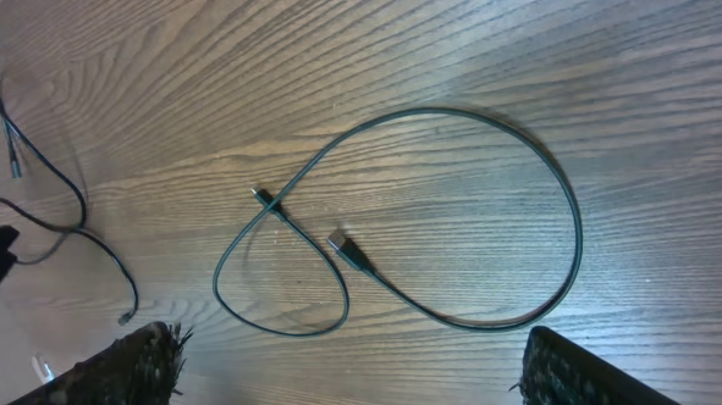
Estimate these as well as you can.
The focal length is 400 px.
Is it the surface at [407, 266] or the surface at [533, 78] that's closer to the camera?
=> The surface at [533, 78] sits closer.
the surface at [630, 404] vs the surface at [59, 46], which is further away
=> The surface at [59, 46] lies farther out.
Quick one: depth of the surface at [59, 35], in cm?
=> 39.1 centimeters.
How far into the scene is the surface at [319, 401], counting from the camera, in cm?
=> Roughly 44.3 centimeters.
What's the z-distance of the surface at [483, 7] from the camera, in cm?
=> It's roughly 23.1 centimeters from the lens.
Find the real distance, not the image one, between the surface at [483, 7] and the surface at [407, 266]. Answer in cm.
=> About 19.3 centimeters, straight-line.
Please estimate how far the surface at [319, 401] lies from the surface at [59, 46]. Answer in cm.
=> About 46.8 centimeters apart.
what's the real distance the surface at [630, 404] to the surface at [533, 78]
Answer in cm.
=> ~21.1 centimeters
